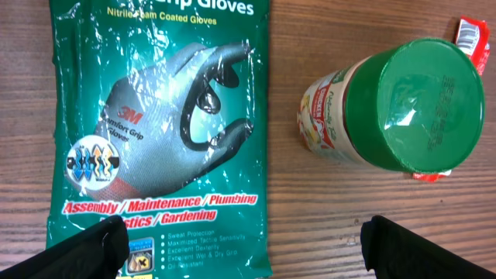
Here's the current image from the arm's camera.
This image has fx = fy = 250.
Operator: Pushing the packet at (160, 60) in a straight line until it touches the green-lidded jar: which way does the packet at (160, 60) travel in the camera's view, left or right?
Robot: Right
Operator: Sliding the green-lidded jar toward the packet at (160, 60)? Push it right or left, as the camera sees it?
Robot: Left
